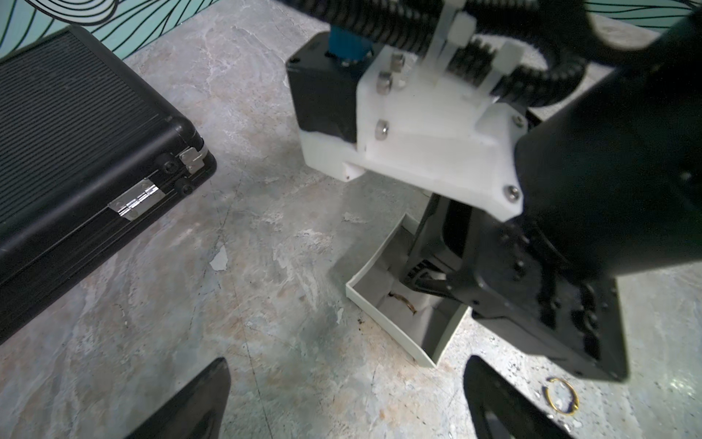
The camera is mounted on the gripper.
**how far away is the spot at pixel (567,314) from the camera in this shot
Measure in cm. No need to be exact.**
8 centimeters.

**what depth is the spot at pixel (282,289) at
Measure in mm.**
202 millimeters.

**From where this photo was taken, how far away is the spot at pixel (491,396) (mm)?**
77 millimeters.

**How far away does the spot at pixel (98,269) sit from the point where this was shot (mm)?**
211 millimeters.

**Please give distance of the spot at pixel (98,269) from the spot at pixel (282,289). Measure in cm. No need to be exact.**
16 centimeters.

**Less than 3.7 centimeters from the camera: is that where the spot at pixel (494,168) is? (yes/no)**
No.

